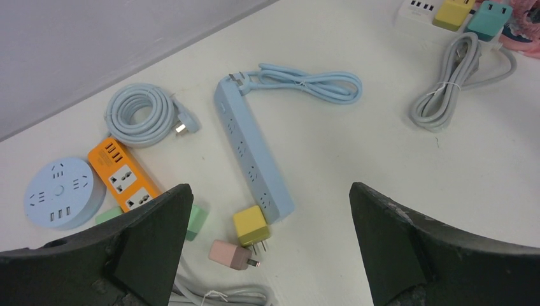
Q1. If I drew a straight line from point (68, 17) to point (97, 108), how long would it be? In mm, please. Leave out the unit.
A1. 149

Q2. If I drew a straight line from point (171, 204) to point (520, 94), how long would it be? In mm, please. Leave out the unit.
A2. 531

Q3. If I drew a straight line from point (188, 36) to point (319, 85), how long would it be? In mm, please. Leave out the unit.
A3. 281

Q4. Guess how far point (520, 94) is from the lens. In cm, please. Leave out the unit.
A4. 41.9

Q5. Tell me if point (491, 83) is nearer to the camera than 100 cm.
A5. yes

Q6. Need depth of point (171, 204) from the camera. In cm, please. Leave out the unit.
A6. 11.8

